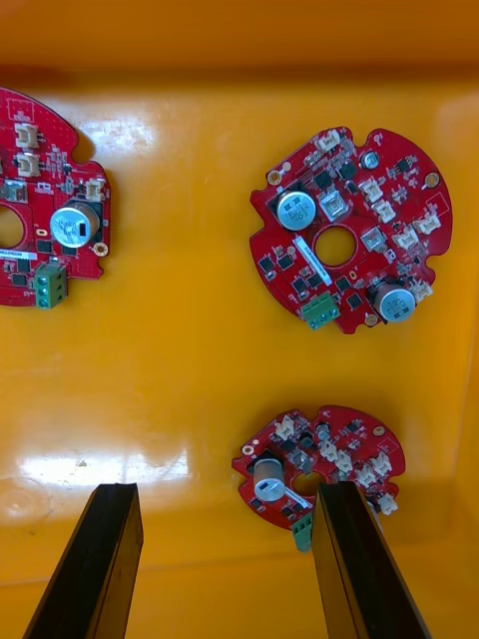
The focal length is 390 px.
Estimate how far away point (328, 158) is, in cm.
16.9
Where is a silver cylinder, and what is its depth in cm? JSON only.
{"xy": [268, 480], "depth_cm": 20.0}
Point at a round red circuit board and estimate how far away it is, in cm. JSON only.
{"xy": [373, 453], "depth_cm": 21.1}
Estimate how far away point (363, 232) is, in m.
0.180
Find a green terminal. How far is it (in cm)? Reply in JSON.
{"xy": [50, 285], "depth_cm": 16.7}
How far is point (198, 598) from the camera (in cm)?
22.0
